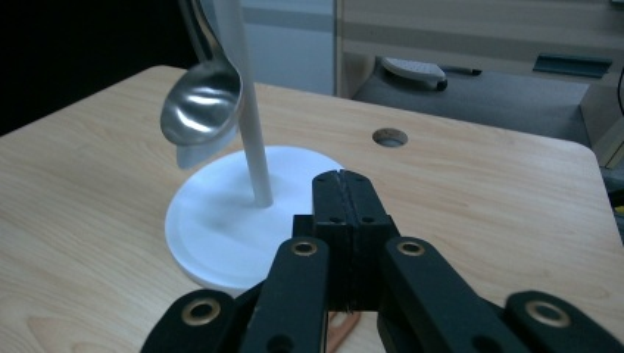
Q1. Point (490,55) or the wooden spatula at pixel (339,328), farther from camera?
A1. point (490,55)

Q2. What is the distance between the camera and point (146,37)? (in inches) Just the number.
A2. 61.2

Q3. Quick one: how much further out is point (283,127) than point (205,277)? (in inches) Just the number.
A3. 8.0

